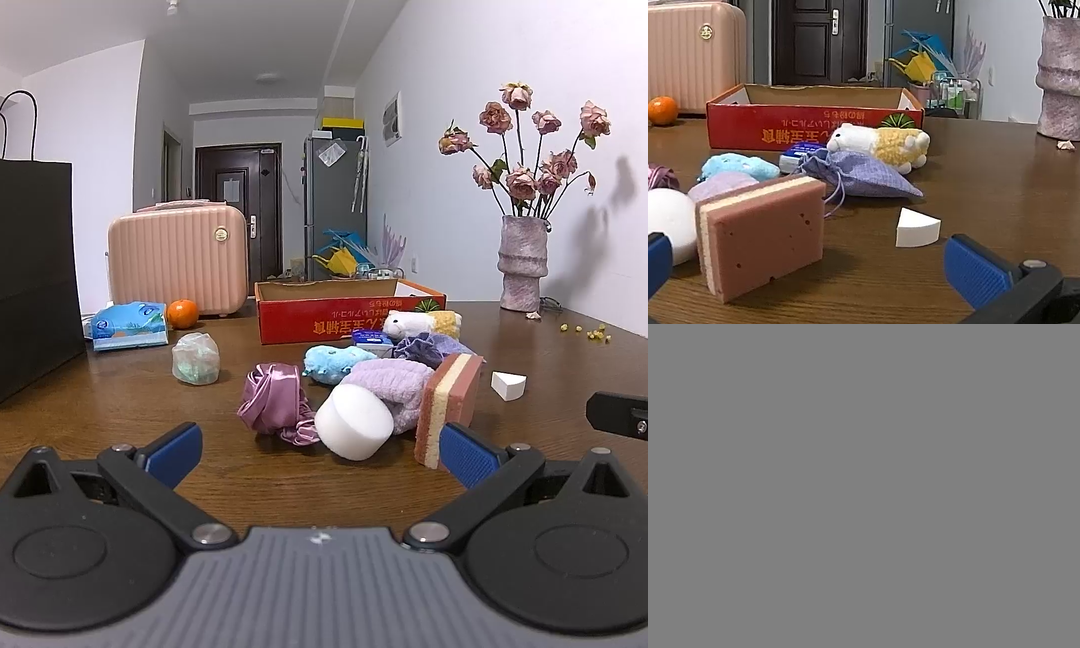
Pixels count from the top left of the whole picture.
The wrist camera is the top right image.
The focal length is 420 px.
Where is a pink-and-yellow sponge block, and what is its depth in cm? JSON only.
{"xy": [764, 236], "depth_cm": 29.2}
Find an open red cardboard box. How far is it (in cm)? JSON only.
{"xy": [815, 123], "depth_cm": 61.8}
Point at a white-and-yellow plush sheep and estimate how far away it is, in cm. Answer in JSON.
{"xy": [879, 143], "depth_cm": 51.7}
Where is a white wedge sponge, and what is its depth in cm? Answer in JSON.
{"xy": [916, 227], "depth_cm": 35.7}
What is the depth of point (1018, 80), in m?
1.606
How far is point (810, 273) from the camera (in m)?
0.319
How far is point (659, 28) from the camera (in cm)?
81.1
